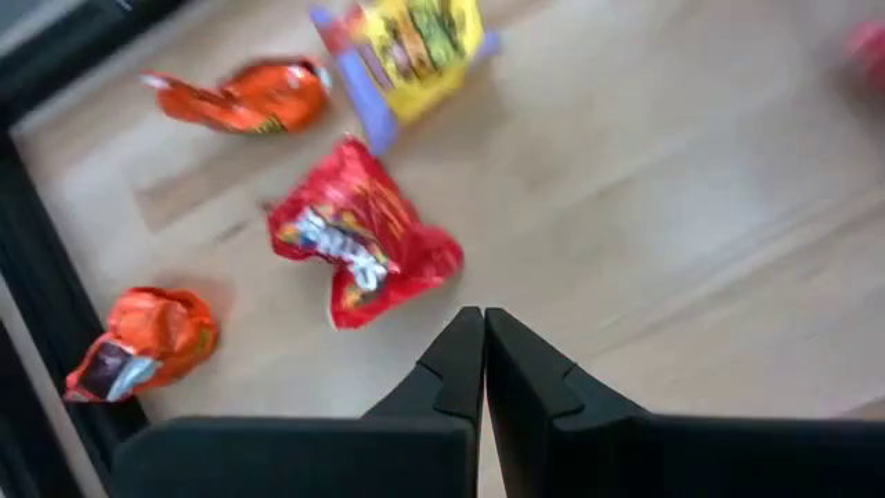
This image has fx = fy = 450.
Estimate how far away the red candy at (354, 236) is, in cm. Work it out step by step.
Real span ≈ 7.6 cm
Edge pixels: (304, 177), (407, 298)
Span in pixels = √((407 − 304)² + (298 − 177)²) = 159 px
Depth = focal length × real span / span in pixels = 450 × 7.6 / 159 = 21.5 cm
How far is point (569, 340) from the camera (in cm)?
20.9
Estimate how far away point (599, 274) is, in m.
0.208
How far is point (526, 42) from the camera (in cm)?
21.1
